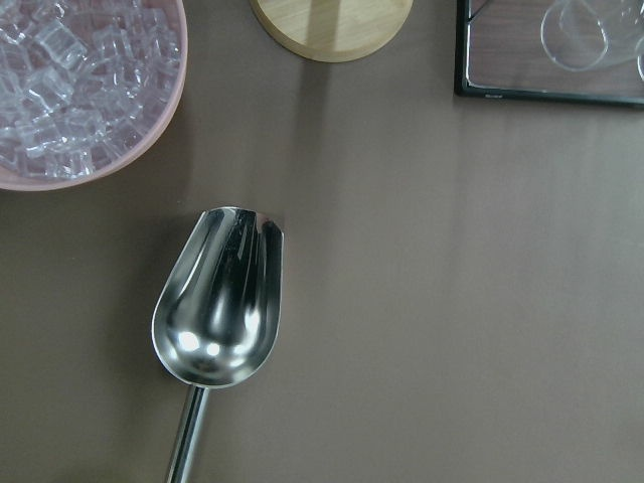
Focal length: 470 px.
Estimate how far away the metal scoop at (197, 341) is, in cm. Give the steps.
Physical size ≈ 9.3 cm
Edges: (151, 321), (257, 368)
Size in pixels = sqrt((257 - 151)^2 + (368 - 321)^2) = 116 px
Distance from the camera = focal length * physical size / size in pixels = 470 * 9.3 / 116 = 37.7 cm
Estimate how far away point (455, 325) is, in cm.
43.4
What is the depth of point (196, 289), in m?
0.379
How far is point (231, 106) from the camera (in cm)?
40.9
